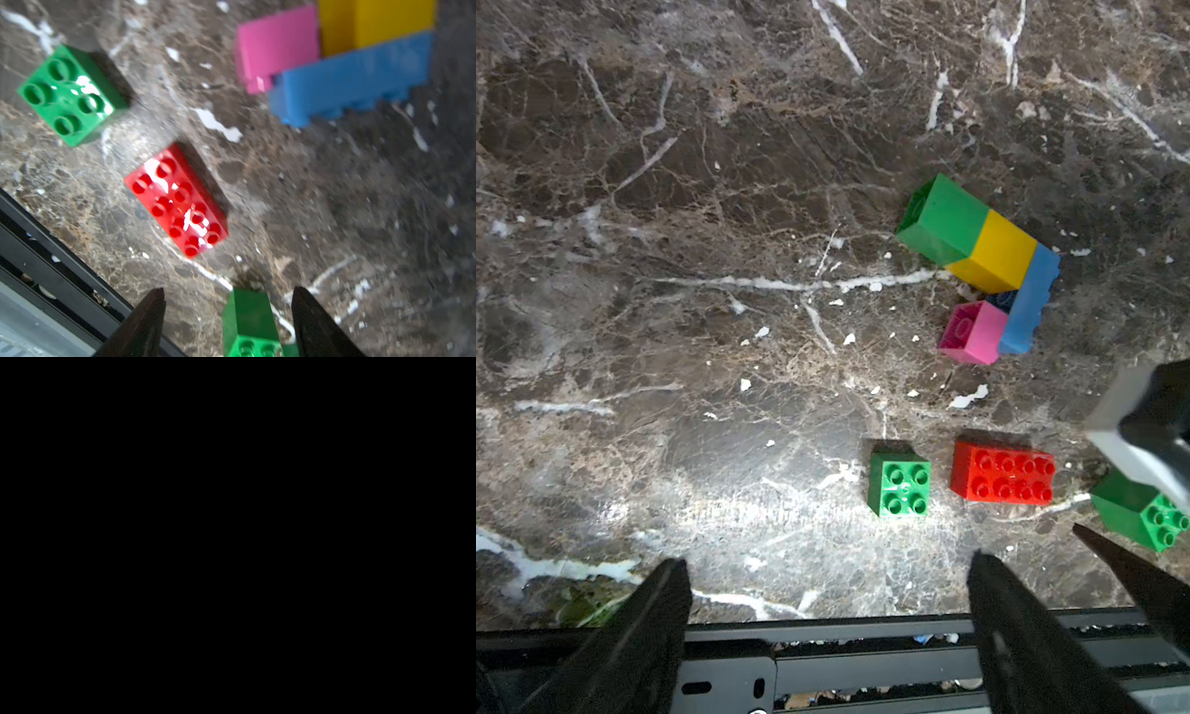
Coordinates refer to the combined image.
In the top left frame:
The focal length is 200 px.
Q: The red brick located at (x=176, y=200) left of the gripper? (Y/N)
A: Y
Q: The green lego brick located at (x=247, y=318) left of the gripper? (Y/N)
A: N
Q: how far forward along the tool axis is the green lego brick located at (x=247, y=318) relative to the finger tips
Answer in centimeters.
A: That'd be 2.7 centimeters.
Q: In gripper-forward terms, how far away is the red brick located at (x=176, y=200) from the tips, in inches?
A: 1.4 inches from the fingertips.
